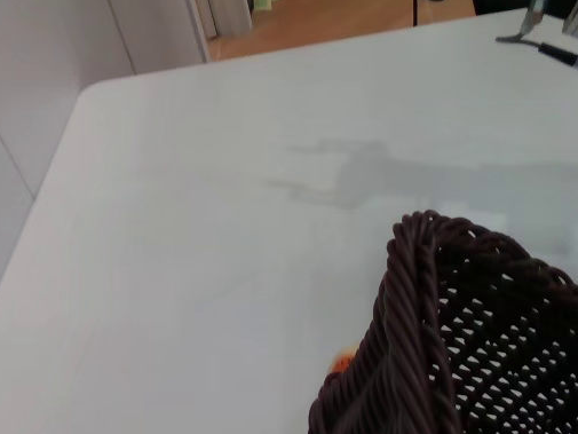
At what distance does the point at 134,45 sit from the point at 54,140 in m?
0.398

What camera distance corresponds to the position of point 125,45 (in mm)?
1119

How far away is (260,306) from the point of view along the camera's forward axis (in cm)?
59.2

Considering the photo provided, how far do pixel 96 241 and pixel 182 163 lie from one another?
134mm

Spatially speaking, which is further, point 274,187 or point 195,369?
point 274,187

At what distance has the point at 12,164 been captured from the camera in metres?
0.702

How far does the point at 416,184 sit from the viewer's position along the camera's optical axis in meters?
0.669

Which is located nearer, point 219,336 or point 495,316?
point 495,316

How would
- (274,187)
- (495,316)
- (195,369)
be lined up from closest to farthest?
1. (495,316)
2. (195,369)
3. (274,187)

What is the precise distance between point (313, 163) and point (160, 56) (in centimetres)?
67.4

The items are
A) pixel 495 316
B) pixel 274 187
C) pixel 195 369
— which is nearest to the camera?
pixel 495 316

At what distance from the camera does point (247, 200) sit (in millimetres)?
697

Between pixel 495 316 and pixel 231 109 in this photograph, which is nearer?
pixel 495 316

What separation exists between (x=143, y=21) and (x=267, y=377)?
86.4 cm

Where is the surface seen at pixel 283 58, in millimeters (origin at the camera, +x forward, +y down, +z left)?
(894, -201, 8)

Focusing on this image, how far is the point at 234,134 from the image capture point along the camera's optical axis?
2.591 feet

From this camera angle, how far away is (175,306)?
0.610 m

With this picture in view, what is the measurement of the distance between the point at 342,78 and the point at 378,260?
30.3 cm

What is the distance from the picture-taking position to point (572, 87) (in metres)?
0.736

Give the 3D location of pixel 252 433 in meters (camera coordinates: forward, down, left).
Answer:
(0.504, 0.157, 0.027)

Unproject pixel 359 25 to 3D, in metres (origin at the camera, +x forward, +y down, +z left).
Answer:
(2.175, -0.588, -0.217)

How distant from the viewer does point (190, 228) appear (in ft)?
2.244

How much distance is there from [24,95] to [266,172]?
27.4 cm
